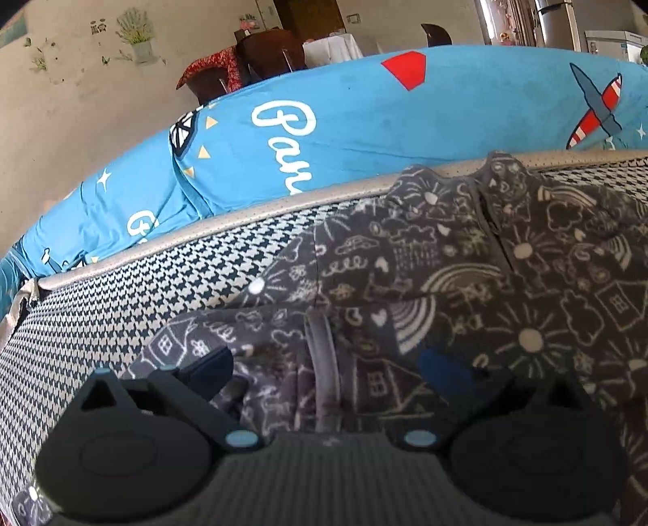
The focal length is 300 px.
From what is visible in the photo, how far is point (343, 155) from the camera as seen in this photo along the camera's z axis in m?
0.356

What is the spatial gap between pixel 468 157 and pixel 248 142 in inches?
11.20

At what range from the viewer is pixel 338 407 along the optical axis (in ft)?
0.481

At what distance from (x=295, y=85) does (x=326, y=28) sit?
3.944 metres

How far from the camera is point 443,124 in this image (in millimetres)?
319

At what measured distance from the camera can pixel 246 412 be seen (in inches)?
6.27

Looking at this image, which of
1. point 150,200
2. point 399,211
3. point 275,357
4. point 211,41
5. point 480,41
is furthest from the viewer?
point 480,41

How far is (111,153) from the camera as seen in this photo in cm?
109.8

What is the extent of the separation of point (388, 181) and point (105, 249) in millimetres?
502

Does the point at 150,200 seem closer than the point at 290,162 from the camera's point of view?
No

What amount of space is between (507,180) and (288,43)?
1.286 m

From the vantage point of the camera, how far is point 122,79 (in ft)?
3.434

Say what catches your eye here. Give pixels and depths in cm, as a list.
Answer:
- dark doodle-print garment (466, 263): 20.9 cm
- blue blanket (357, 121): 33.4 cm
- checked bed (134, 300): 32.9 cm

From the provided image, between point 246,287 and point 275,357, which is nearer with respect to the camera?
point 275,357

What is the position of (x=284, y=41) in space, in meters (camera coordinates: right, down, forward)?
(-0.204, -1.052, 1.022)

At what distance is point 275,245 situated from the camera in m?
0.312

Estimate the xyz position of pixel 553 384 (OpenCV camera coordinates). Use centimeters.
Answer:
(6.7, 3.2, 6.8)

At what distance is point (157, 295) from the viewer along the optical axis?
0.317 m
